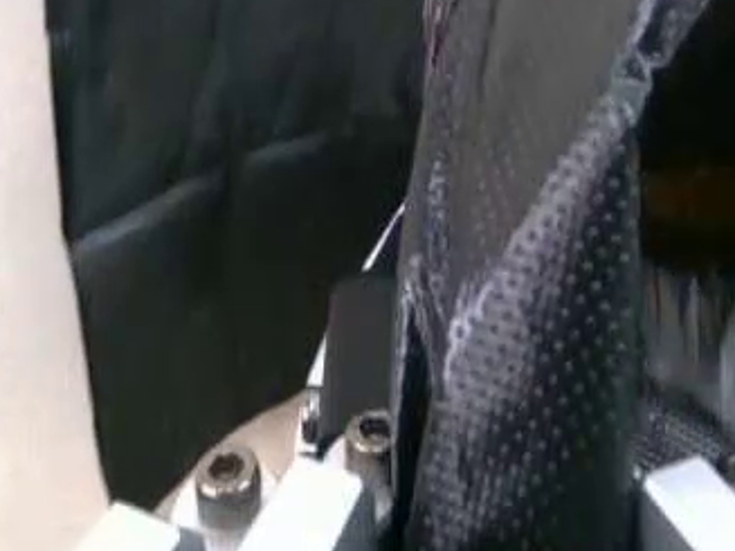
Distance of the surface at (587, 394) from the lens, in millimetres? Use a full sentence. Measured from the camera, the surface at (587, 394) is 81 millimetres away.
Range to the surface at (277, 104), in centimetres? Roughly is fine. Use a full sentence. The z-distance from the camera to the surface at (277, 104) is 36 centimetres.
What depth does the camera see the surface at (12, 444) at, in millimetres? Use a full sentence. Looking through the camera, the surface at (12, 444) is about 373 millimetres away.
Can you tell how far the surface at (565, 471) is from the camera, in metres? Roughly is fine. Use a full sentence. Along the camera's viewing axis, the surface at (565, 471) is 0.08 metres out.
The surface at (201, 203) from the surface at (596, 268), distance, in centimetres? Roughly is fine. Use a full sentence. Going straight from the surface at (201, 203) to the surface at (596, 268) covers 29 centimetres.
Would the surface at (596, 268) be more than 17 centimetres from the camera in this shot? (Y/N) N.
